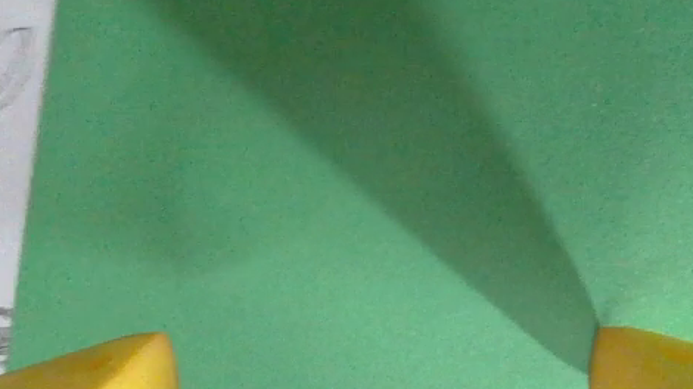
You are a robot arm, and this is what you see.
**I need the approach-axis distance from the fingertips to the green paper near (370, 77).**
1.1 centimetres from the fingertips.

